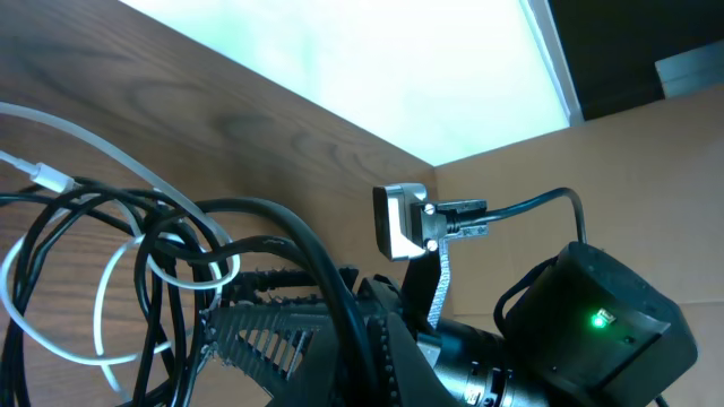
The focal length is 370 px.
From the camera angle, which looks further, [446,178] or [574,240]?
[446,178]

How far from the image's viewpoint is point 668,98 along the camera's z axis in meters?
0.76

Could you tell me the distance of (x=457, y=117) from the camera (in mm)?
764

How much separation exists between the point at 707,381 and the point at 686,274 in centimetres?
18.9

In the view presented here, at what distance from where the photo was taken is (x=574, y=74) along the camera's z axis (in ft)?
2.46

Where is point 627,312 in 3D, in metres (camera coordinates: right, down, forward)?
(0.119, 0.049, 0.165)

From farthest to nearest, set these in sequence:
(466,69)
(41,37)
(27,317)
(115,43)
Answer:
(466,69) → (115,43) → (41,37) → (27,317)

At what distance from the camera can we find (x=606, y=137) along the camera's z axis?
81.3 cm

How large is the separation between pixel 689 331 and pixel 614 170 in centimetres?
74.8

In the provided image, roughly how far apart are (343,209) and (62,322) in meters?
0.42

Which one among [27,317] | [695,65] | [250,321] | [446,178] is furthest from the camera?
[446,178]

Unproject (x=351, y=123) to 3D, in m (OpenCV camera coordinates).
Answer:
(-0.027, -0.161, 0.740)

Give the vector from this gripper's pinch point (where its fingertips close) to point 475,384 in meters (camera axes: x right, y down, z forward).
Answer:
(0.059, 0.062, 0.097)

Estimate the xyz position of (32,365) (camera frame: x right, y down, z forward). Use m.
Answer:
(-0.259, 0.126, 0.284)

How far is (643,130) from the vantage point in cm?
77.3

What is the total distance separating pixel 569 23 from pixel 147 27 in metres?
0.62

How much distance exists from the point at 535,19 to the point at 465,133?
0.35 metres

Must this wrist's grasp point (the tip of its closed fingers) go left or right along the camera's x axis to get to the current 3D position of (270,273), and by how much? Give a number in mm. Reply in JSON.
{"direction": "left", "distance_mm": 56}

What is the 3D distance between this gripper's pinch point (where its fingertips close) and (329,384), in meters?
0.03

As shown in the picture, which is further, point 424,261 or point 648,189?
point 648,189

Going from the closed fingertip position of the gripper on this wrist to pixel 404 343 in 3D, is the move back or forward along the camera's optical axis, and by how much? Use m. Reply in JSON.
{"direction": "back", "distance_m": 0.019}

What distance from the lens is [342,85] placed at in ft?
1.99

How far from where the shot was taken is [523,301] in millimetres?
208

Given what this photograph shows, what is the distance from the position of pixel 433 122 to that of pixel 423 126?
2.3 cm

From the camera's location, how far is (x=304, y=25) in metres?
0.47

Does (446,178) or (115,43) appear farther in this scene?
(446,178)

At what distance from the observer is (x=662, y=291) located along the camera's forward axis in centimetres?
70.9
